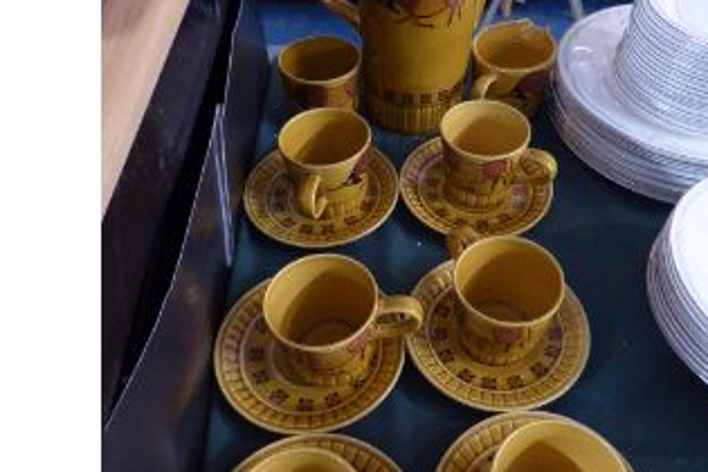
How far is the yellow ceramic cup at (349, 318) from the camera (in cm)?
56.5
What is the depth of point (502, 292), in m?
0.590
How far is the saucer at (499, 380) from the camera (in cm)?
57.1
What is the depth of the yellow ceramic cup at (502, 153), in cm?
67.9
